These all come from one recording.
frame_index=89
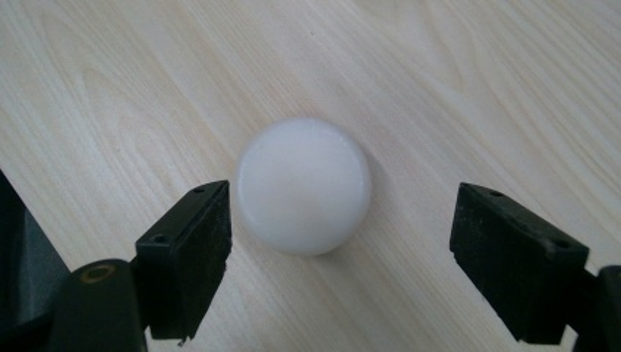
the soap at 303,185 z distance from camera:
14 cm
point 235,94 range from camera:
18 cm
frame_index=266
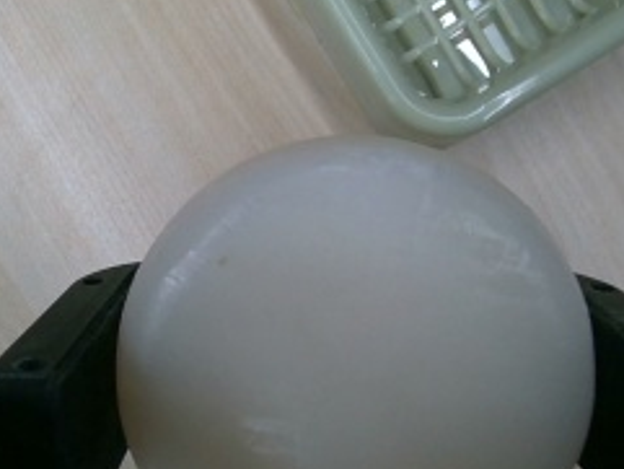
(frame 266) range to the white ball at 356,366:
7 cm
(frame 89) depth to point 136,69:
18 cm
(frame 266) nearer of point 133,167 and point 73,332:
Point 73,332
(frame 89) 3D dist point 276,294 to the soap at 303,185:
7 cm
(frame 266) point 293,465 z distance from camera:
7 cm
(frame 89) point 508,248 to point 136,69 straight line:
20 cm
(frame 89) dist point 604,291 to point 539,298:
1 cm
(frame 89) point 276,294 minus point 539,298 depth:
11 cm
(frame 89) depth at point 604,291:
6 cm
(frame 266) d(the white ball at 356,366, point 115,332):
4 cm
